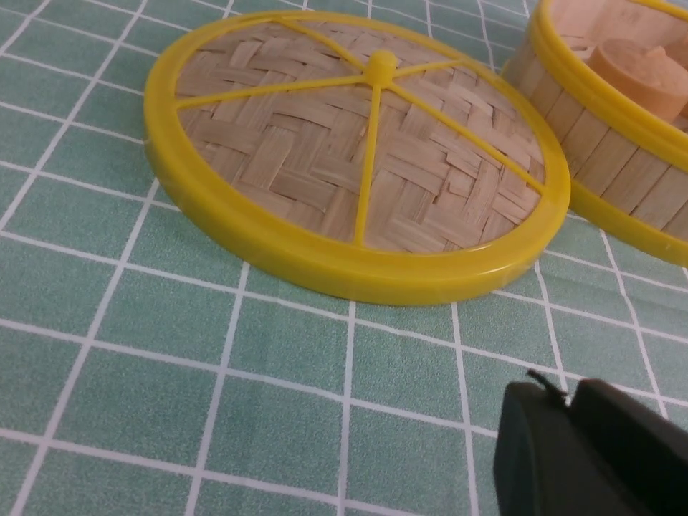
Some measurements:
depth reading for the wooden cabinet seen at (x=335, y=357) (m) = can't see any wooden cabinet
